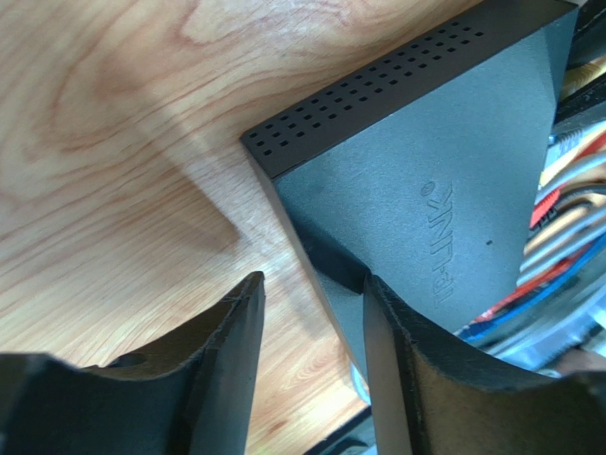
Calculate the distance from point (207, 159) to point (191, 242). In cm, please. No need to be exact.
approx. 3 cm
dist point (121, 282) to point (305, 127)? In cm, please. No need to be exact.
approx. 8 cm
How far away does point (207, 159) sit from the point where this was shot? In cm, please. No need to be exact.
approx. 12 cm
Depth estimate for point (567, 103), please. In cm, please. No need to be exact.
approx. 14 cm
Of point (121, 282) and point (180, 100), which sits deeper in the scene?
point (121, 282)
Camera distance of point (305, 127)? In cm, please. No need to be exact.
approx. 11 cm
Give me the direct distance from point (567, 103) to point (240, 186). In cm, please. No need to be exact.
approx. 12 cm
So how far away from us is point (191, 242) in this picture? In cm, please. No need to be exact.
approx. 14 cm
